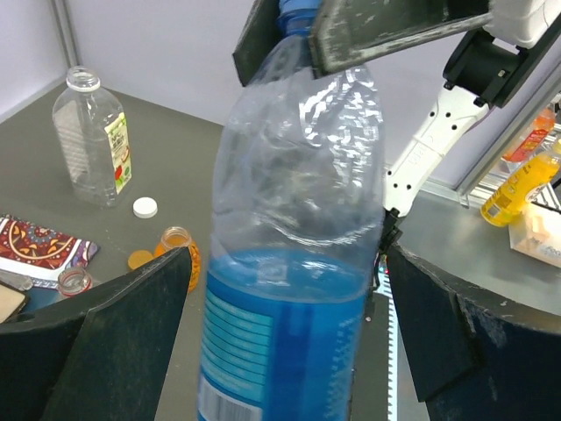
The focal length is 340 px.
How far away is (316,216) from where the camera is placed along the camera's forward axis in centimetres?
11.1

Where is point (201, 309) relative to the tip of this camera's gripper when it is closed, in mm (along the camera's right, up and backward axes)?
(-128, -130, -370)

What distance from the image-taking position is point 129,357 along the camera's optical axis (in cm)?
9.6

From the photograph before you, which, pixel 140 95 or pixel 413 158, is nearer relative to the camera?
pixel 413 158

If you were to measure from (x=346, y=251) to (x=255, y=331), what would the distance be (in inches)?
1.54

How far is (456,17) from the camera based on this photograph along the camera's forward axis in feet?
0.424

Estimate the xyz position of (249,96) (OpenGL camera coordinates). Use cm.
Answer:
(-1.3, 4.1, -12.1)

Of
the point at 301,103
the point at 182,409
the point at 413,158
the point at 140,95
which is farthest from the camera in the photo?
the point at 140,95

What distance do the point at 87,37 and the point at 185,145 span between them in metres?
0.364

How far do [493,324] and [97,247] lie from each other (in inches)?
22.86

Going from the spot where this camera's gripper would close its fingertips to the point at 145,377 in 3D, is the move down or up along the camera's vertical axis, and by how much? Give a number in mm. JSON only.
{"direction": "down", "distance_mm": 33}

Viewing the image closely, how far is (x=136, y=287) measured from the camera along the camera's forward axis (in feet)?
0.329

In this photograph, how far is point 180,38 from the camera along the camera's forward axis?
2.449ft

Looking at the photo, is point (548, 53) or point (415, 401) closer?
point (415, 401)

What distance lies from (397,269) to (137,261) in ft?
1.610

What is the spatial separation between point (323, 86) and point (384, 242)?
461 millimetres

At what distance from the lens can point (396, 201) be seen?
51.1 centimetres

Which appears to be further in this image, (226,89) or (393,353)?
(226,89)

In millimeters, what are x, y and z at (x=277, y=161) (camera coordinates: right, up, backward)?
(-2, 16, -112)

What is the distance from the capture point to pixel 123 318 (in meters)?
0.093

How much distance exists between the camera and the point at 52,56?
798mm

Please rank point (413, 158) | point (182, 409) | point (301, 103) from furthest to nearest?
point (413, 158) → point (182, 409) → point (301, 103)

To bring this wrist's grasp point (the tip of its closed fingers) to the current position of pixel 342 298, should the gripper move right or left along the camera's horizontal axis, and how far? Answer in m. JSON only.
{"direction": "right", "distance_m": 0.018}

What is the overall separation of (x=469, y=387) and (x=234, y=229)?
0.080 meters

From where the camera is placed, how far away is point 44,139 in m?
0.674

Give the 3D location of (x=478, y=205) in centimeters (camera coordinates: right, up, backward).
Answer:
(47.7, 1.3, -83.9)

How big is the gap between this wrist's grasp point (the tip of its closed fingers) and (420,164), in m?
0.404
